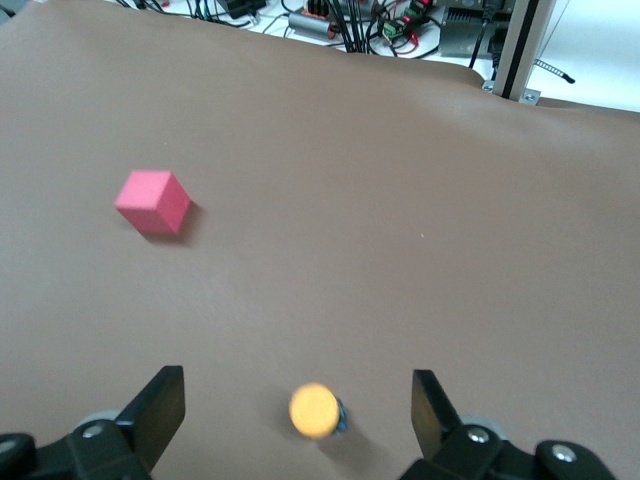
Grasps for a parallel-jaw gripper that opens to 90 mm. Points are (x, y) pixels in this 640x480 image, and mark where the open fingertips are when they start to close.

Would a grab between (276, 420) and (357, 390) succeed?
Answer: Yes

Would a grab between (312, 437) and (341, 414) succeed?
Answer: No

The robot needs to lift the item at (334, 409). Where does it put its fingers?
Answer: [[297, 446], [342, 387]]

